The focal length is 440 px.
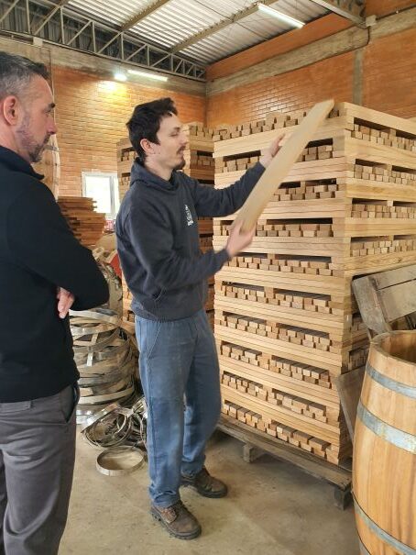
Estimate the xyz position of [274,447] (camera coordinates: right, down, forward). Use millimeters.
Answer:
(511, 1305, 3377)

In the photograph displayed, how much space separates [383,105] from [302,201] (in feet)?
30.5

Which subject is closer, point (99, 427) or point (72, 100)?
point (99, 427)

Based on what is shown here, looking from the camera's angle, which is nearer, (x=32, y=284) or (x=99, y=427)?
(x=32, y=284)

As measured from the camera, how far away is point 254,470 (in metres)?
3.50

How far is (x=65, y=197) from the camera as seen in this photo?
752 centimetres

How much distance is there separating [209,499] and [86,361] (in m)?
2.07

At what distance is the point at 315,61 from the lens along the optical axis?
40.4 feet

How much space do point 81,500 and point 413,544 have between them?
7.74 ft

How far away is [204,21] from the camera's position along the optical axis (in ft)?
41.3

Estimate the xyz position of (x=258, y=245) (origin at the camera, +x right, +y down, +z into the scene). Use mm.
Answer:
(399, -251, 3439)

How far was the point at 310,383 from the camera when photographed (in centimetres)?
323

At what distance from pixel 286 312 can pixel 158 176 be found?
4.61 feet

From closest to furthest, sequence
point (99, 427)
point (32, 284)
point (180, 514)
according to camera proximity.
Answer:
point (32, 284)
point (180, 514)
point (99, 427)

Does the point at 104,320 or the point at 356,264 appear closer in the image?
the point at 356,264

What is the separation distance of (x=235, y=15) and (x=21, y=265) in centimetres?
1281

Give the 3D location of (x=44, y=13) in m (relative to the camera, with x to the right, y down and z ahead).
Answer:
(-4.53, -7.31, 12.16)

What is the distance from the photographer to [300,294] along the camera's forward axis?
3.31m

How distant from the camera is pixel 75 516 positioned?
3031 millimetres

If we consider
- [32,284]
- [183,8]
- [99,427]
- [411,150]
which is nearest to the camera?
[32,284]

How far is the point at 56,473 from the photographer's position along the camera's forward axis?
184 centimetres

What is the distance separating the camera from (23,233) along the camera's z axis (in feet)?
5.13

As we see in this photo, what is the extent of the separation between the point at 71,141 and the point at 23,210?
489 inches
